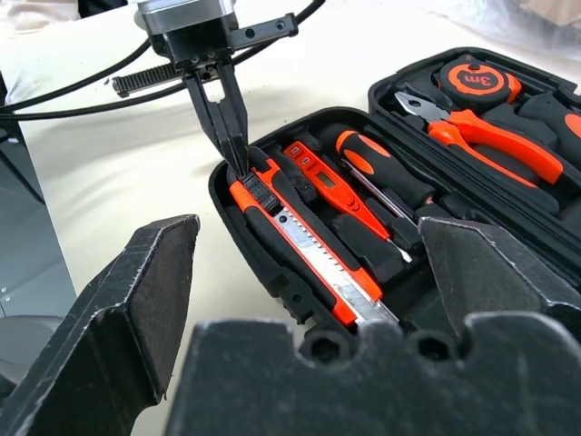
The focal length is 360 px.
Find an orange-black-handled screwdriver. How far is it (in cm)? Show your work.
Location: (366, 154)
Edge pixels: (366, 177), (387, 151)
Size in pixels = sqrt((387 - 366)**2 + (177 - 151)**2) = 33 px
True size ~ 2.4 cm
Depth = focal length * true size / size in pixels = 360 * 2.4 / 33 = 26.2 cm
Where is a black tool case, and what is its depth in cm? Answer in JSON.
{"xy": [470, 193], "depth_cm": 22.5}
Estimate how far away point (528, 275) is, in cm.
6.2
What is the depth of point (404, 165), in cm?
25.1
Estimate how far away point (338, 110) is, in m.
0.283
